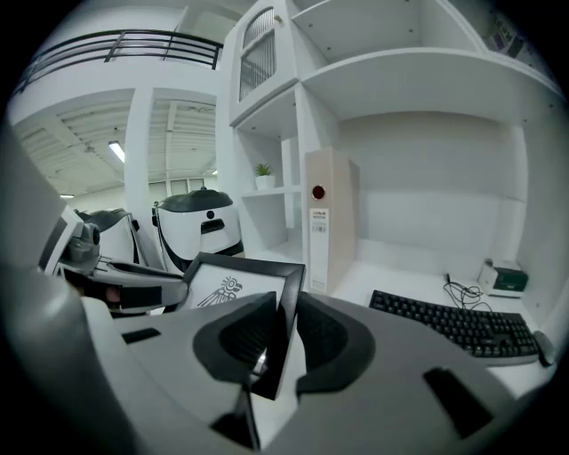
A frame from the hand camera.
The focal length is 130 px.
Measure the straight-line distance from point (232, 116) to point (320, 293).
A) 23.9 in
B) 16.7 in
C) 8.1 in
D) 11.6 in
A
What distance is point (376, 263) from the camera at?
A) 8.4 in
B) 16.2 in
B
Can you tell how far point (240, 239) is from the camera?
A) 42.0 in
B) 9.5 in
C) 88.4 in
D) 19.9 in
A
